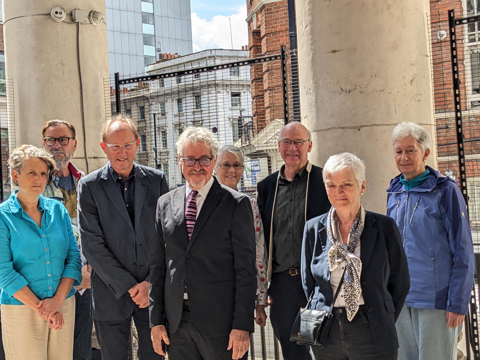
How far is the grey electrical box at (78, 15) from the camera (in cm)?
560.5
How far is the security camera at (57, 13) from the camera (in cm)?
549.6
